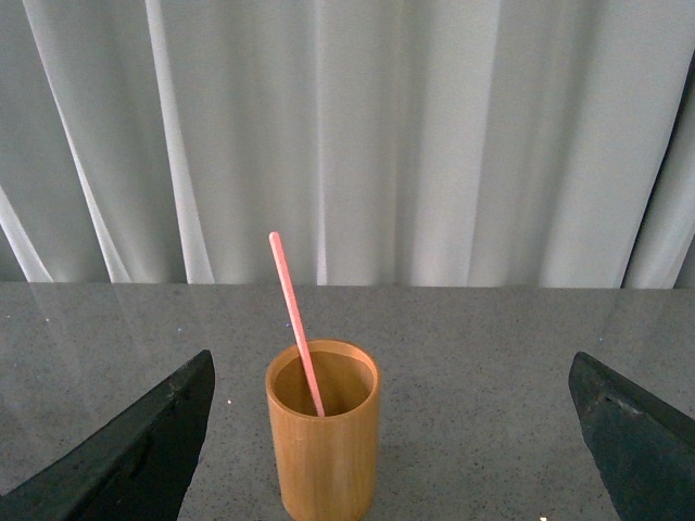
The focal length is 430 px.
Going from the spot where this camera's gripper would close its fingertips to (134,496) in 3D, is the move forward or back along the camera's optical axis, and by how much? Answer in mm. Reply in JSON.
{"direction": "back", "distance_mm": 31}

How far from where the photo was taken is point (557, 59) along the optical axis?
1.667 feet

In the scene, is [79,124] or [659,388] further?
[79,124]

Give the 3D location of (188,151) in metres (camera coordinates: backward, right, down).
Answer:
(-0.546, -0.202, -0.145)

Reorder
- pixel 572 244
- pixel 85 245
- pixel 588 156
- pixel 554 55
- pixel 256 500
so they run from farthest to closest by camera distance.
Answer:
pixel 85 245 > pixel 572 244 > pixel 588 156 > pixel 554 55 > pixel 256 500

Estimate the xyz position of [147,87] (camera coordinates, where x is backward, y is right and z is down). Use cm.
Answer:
(-55.3, -25.9, -23.1)

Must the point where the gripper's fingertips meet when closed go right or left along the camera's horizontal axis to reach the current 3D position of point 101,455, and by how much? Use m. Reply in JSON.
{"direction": "left", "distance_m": 0.046}

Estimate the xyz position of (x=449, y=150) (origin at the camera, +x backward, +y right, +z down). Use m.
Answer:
(-0.549, 0.128, -0.147)

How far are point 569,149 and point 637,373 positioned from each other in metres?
0.287

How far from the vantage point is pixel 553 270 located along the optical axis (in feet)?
2.116

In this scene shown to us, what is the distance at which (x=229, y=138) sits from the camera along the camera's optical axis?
0.553m

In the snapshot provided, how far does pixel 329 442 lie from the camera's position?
0.940 ft

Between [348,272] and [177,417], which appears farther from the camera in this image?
[348,272]

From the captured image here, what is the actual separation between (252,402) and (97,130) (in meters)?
0.391

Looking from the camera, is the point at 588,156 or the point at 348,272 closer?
the point at 588,156

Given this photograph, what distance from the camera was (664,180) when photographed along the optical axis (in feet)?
1.877

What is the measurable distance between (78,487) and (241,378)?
0.450 metres

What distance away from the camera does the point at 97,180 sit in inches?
22.57

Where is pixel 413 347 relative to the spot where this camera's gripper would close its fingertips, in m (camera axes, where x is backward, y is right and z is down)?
(-0.431, 0.072, 0.078)

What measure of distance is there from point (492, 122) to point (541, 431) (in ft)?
1.159

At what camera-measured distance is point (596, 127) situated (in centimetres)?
53.4

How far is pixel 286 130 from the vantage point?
567mm

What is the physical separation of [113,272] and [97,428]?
0.299 metres

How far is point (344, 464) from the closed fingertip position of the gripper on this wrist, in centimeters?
23.2

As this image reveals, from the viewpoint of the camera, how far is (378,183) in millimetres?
582

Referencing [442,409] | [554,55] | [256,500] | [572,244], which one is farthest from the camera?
[572,244]

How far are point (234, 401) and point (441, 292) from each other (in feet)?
1.079
